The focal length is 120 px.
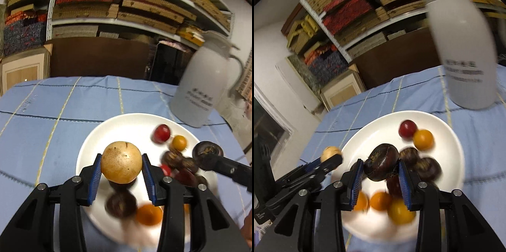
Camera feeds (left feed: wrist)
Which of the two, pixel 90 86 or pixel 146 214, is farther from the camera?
pixel 90 86

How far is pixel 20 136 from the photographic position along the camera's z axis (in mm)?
188

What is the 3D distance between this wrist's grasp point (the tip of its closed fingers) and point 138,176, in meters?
0.080

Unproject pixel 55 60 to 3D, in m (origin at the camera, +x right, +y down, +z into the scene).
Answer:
(-0.577, -0.550, 0.747)

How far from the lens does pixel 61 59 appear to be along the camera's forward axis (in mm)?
765

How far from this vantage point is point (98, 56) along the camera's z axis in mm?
835

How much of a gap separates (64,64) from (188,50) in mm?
1225

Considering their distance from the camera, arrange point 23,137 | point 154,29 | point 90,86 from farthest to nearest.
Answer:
point 154,29 > point 90,86 > point 23,137

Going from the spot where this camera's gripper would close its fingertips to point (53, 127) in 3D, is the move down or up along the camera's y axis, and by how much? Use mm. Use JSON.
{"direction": "up", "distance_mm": 33}

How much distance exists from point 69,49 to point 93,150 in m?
0.946

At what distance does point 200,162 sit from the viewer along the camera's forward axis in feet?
0.392

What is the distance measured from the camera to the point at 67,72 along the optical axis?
847mm

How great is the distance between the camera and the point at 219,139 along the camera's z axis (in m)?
0.317

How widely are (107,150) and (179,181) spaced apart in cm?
12.9

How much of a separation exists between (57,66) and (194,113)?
1014 millimetres

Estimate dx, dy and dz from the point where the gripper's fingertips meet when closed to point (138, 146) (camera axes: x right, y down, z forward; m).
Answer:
(0.031, 0.004, 0.105)

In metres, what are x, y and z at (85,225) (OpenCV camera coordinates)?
(-0.055, 0.139, 0.116)

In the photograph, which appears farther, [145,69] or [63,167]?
[145,69]

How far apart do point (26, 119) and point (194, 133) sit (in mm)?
467

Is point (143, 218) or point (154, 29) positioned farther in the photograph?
point (154, 29)

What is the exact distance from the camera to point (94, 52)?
0.808 meters

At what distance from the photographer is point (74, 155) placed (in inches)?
7.75

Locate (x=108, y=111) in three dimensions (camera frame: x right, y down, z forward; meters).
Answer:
(-0.044, -0.037, 0.303)

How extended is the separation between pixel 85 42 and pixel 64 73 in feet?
1.020

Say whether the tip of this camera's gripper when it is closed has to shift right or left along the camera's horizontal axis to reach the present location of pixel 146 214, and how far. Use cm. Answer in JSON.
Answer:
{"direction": "right", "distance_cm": 3.1}

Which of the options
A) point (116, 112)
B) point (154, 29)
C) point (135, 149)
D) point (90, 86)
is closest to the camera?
point (135, 149)

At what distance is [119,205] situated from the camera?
12.4cm
